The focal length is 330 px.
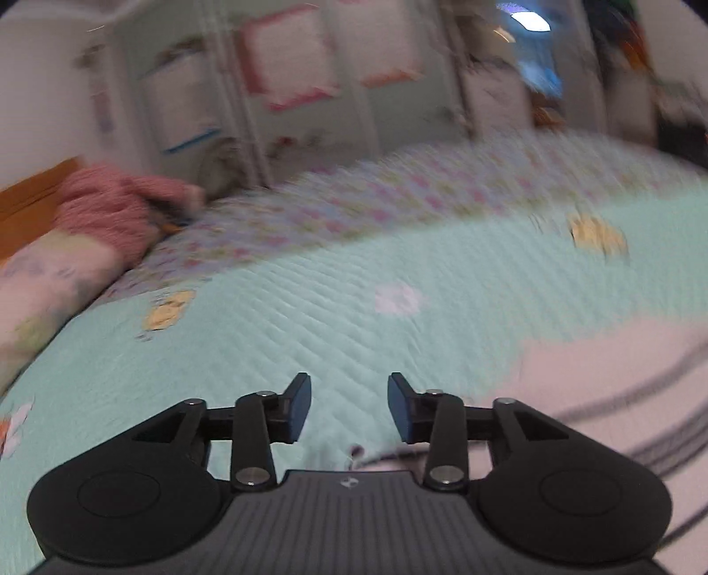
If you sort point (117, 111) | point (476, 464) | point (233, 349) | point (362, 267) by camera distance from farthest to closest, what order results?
point (117, 111), point (362, 267), point (233, 349), point (476, 464)

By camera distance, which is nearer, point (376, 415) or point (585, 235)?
point (376, 415)

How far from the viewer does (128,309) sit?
0.475m

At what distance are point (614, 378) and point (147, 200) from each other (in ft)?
3.724

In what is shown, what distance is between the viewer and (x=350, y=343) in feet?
0.856

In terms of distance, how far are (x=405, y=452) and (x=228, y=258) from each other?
473mm

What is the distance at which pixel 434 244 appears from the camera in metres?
0.377

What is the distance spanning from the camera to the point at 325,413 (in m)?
0.205

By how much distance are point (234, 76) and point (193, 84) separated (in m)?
0.278

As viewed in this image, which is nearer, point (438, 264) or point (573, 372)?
point (573, 372)

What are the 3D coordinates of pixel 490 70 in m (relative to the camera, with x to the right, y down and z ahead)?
(0.821, -1.338, 1.433)

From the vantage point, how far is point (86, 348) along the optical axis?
1.286 ft

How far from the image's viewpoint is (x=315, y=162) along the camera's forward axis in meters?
1.814

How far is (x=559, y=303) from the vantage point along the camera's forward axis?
0.230 m

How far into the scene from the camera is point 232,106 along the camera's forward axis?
1624mm

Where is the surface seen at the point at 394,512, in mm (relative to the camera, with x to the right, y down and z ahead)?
(8, 39, 51)

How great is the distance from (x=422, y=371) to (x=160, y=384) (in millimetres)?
242

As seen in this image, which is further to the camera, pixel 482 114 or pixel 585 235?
pixel 482 114

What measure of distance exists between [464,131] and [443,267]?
1781 mm

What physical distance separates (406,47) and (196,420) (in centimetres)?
203.7

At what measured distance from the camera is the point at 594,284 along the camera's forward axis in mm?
233

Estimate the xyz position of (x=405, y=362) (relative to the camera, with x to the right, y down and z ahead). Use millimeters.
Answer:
(40, 44, 227)

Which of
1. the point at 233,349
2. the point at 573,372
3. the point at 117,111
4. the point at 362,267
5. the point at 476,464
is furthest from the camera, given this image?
the point at 117,111
